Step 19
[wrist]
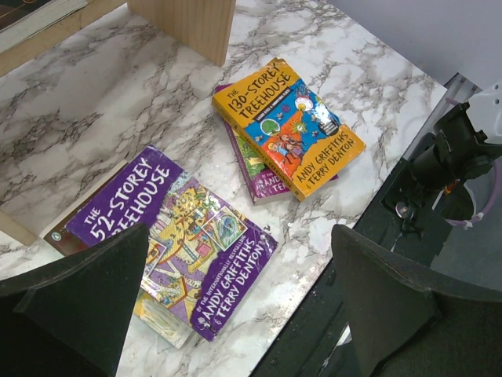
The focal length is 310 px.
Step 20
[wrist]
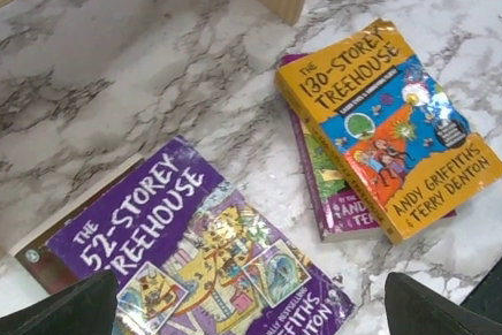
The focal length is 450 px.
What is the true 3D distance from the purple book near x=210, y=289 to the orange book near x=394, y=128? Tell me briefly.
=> Approximately 0.228 metres.
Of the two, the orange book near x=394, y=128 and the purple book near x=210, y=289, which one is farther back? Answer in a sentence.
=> The orange book is more distant.
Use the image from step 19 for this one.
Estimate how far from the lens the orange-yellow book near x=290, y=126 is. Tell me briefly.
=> Depth: 0.443 metres.
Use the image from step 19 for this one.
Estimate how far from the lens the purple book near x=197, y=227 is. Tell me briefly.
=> Roughly 0.349 metres from the viewpoint.
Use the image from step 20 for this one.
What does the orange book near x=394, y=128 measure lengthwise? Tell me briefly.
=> Estimated 0.199 metres.
